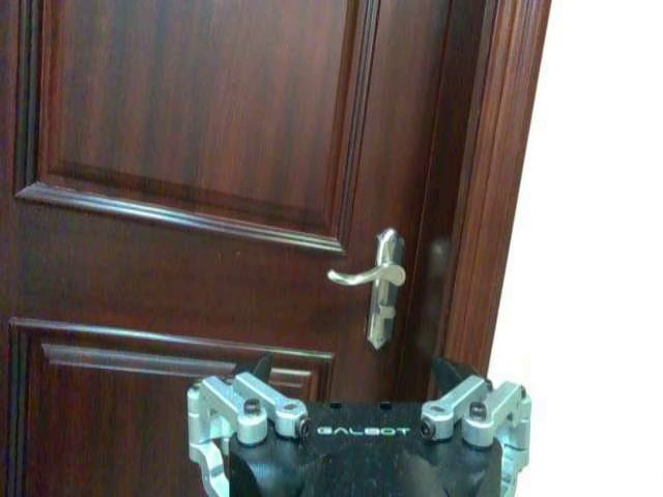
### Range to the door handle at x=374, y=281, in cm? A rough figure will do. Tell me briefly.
Somewhere near 58cm.

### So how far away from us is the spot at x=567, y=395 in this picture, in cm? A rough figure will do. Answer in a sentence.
The depth is 55cm.

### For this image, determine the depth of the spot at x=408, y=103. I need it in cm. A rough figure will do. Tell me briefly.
Somewhere near 56cm.

